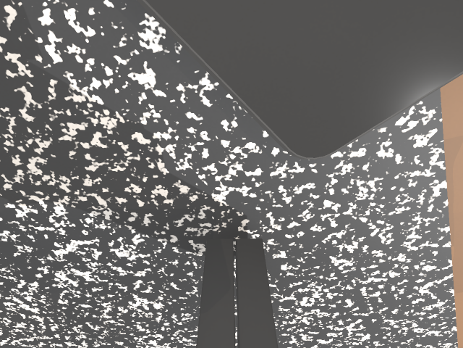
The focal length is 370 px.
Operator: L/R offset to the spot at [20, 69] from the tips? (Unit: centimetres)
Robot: Just about 5.6 centimetres to the left.
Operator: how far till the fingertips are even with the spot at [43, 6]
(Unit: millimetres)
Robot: 12 millimetres or so.
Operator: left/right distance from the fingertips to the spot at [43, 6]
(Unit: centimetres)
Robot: Just about 4.5 centimetres to the left.
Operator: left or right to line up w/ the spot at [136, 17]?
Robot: Left, that's it.
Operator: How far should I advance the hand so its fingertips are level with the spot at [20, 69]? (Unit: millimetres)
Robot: Around 12 millimetres forward.
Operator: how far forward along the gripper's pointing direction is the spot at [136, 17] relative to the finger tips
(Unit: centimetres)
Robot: Approx. 1.2 centimetres.
